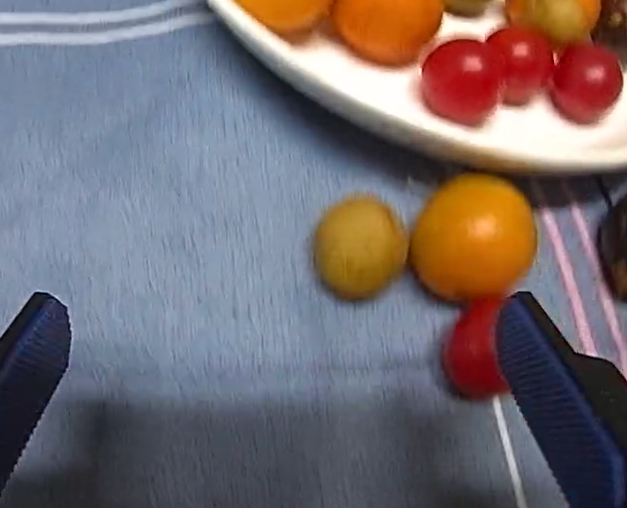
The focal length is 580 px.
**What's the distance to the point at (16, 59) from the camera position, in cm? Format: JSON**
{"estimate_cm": 19.0}

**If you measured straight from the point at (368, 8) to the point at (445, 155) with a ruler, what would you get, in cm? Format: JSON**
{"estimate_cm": 6.0}

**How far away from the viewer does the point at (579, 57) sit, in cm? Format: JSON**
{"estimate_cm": 19.8}

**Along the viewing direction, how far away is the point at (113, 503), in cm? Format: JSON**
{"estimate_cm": 13.0}

